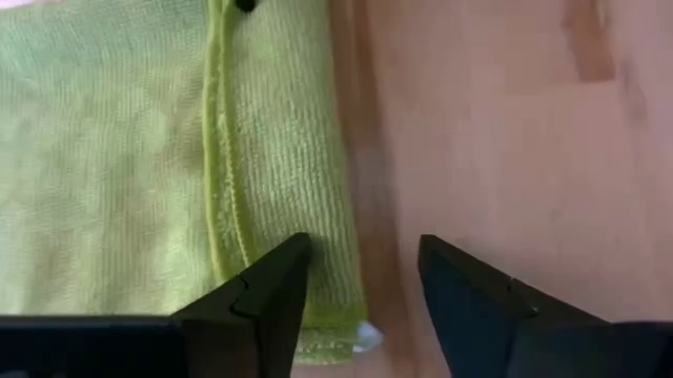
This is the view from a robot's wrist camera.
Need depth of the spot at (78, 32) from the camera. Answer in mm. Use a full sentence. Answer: The z-distance from the camera to the spot at (78, 32) is 124 mm.
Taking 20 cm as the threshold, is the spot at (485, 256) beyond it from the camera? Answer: no
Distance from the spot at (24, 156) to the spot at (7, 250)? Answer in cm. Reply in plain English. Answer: Straight-line distance, the spot at (7, 250) to the spot at (24, 156): 3.4 cm.
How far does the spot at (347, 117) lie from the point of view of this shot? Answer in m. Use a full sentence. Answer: The z-distance from the camera to the spot at (347, 117) is 0.124 m.
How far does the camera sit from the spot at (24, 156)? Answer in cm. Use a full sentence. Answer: The spot at (24, 156) lies at roughly 12.3 cm from the camera.
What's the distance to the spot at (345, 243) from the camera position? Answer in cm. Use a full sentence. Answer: The estimated depth of the spot at (345, 243) from the camera is 9.8 cm.
